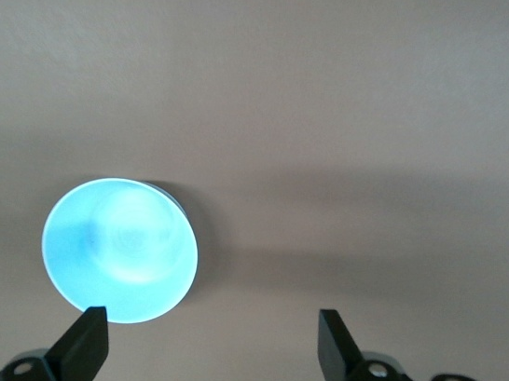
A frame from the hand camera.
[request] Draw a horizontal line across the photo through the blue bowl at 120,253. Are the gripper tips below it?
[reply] Yes.
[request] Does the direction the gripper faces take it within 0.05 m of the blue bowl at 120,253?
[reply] No.
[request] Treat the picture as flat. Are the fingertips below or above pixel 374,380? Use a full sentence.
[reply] In the picture, the fingertips are above pixel 374,380.
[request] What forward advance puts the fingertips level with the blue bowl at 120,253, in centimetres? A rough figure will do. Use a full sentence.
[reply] The forward offset of the blue bowl at 120,253 from the gripper's fingertips along the approach axis is 16 cm.
